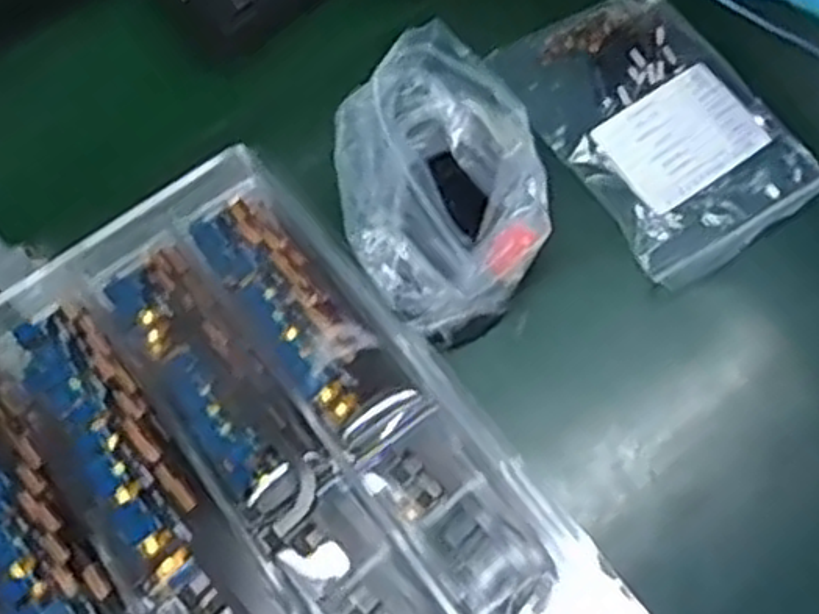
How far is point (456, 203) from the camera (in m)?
0.398
